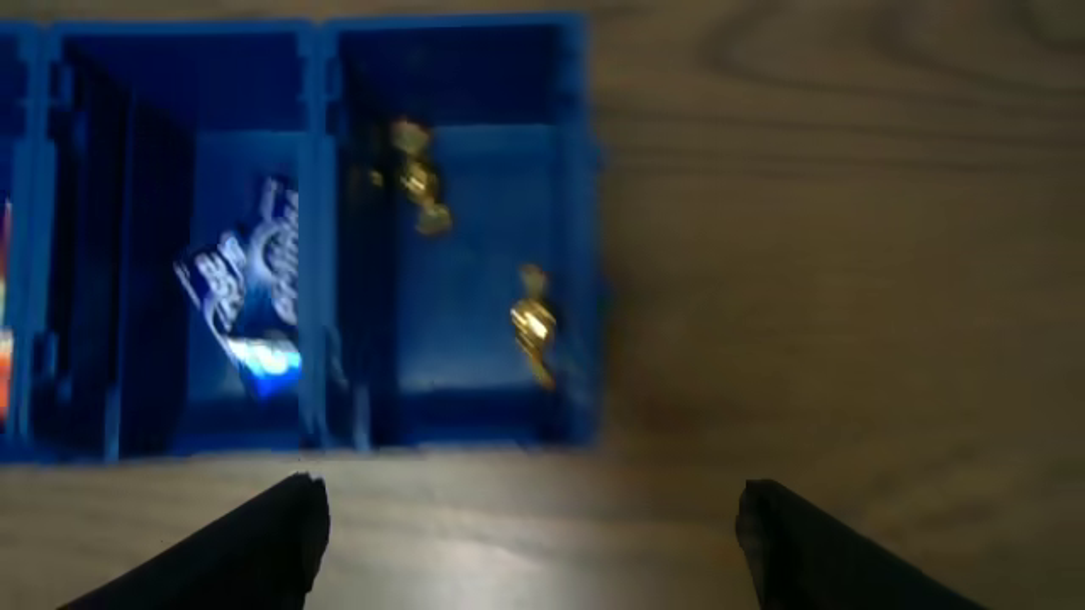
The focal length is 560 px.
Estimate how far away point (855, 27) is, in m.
0.299
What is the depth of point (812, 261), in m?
0.285
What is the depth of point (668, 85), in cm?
29.2
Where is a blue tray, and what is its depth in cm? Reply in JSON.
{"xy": [424, 370], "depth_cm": 27.0}
